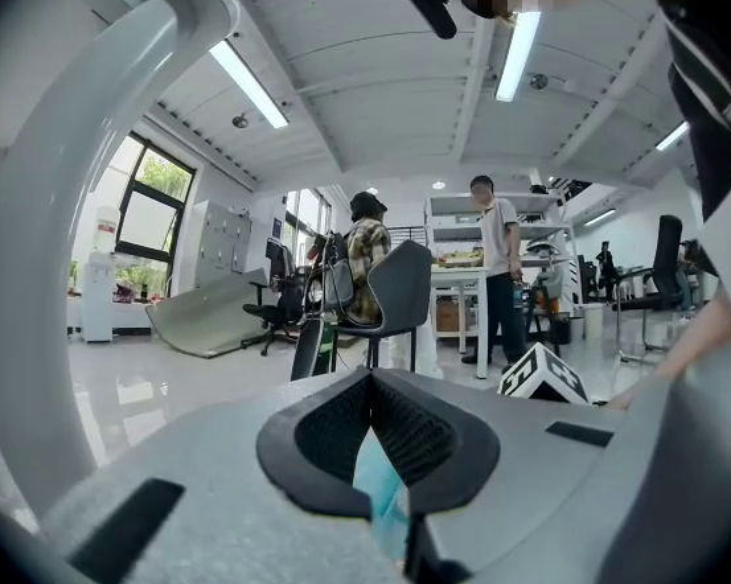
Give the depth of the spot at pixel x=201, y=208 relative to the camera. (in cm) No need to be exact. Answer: Around 222 cm.
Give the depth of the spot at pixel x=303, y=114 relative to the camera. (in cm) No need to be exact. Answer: Around 180 cm.
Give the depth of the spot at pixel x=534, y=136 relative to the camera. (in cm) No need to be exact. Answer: Around 192 cm.
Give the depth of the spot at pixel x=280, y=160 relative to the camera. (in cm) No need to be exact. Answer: Around 291 cm.
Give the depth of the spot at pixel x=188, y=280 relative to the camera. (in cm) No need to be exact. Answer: Around 216 cm.
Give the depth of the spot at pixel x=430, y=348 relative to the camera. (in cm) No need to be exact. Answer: Around 125 cm.
